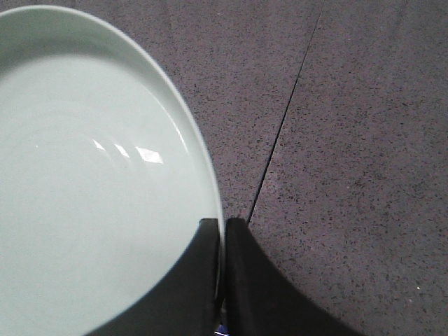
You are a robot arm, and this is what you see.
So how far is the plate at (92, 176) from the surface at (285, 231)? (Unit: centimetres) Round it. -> 19cm
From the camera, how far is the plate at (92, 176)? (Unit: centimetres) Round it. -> 16cm
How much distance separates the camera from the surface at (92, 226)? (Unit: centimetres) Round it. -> 16cm
